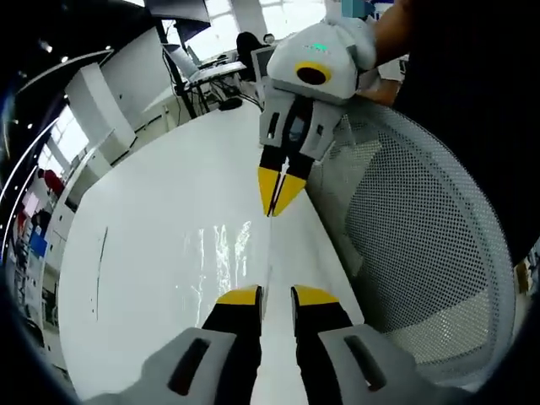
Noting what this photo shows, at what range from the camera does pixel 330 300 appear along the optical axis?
0.084 meters

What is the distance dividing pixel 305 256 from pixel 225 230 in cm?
13.7

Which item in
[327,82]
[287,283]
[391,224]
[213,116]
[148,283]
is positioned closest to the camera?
[327,82]

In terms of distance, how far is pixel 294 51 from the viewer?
10.1cm

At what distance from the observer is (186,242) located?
0.952ft

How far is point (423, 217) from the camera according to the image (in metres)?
0.146

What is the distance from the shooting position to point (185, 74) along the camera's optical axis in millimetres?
529

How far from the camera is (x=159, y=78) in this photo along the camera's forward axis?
8.889ft

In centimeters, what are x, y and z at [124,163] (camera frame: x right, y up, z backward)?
(-73.6, 19.6, -62.6)

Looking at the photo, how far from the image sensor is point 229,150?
1.403ft

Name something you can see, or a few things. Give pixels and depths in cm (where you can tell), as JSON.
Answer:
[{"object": "clear plastic zip bag", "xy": [224, 249]}, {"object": "white table", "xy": [152, 219], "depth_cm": 34.4}]

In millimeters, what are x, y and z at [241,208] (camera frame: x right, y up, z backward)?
(-58, -10, -310)

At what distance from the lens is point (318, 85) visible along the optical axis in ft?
0.390

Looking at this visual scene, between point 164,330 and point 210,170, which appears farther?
point 210,170

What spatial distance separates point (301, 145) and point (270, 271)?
16.9cm

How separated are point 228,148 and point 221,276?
0.317m

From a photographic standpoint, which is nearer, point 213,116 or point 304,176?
point 304,176

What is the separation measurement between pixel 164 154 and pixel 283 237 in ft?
1.713
